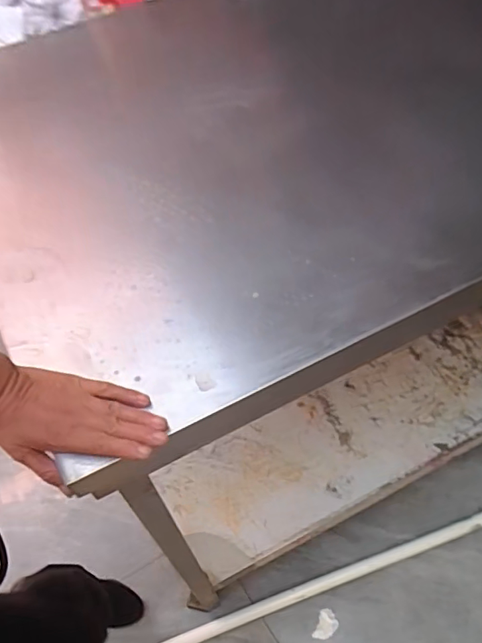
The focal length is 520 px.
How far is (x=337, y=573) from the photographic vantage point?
42.72 inches

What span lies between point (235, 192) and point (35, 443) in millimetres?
403

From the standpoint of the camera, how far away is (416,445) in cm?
113.2

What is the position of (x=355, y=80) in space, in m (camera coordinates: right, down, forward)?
(0.168, -0.316, 0.875)

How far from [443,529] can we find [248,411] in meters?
0.883

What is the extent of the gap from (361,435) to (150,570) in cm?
61.9

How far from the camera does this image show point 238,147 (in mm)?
783

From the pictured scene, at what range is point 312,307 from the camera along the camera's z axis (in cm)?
58.6

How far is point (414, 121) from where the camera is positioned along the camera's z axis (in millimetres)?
827

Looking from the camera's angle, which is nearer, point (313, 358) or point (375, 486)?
point (313, 358)

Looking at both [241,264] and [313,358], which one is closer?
[313,358]

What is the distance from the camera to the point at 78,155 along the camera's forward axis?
0.814 meters

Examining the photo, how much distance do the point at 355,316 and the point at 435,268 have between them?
0.118 m

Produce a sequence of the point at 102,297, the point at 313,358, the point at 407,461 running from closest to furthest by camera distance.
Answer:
the point at 313,358 → the point at 102,297 → the point at 407,461

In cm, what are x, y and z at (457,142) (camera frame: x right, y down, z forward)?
(29.0, -21.5, 77.6)

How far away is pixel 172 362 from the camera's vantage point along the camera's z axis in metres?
0.550

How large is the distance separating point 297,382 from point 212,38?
25.58 inches

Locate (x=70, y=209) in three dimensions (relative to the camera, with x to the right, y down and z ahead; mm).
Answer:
(-211, -120, 734)

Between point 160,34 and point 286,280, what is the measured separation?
1.871 ft

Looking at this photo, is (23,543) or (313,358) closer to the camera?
(313,358)

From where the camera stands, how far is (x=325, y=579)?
1.072 m

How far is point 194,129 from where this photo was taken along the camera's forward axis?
32.18 inches

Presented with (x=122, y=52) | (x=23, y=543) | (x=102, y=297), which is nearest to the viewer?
(x=102, y=297)
